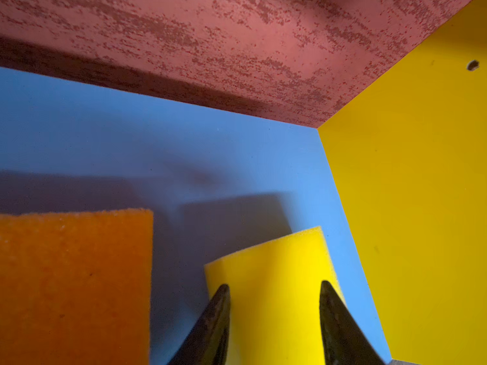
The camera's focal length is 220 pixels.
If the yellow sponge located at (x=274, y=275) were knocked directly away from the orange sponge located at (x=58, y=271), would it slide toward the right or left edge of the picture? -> Right
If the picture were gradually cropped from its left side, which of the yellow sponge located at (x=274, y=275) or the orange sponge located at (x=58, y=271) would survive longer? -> The yellow sponge
